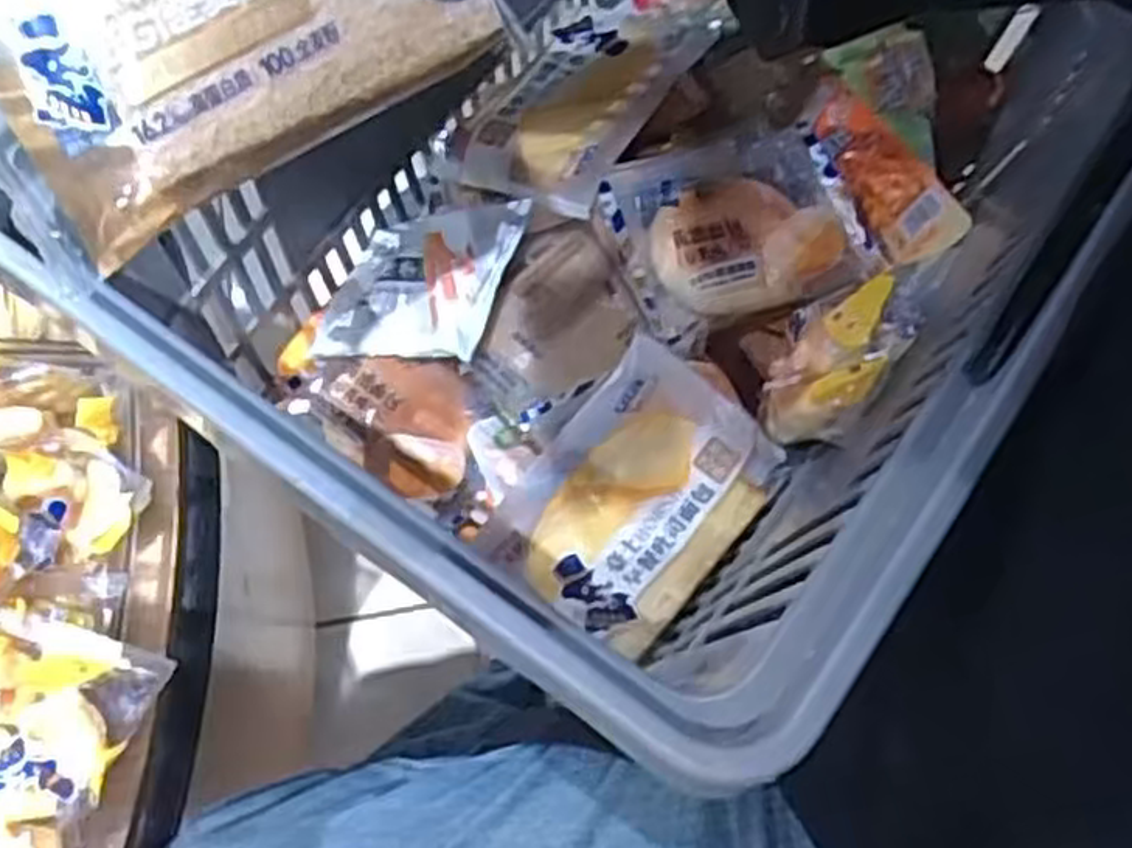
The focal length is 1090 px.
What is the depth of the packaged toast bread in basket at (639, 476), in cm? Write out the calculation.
Edge pixels: (724, 393), (550, 607)
Actual size ≈ 13.0 cm
Apparent size = √((724 - 550)² + (607 - 393)²) = 276 px
Distance = focal length × actual size / apparent size = 1090 × 13.0 / 276 = 51.3 cm
